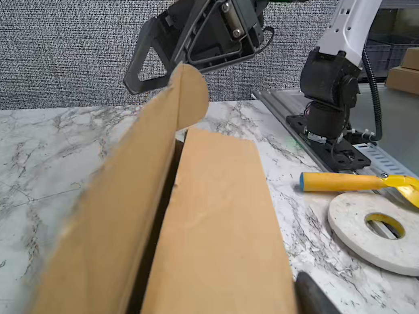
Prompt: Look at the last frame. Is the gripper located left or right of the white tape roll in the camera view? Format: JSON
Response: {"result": "left"}

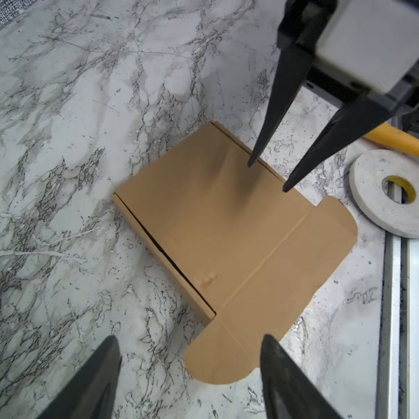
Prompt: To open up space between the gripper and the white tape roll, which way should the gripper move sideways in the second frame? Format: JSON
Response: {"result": "left"}

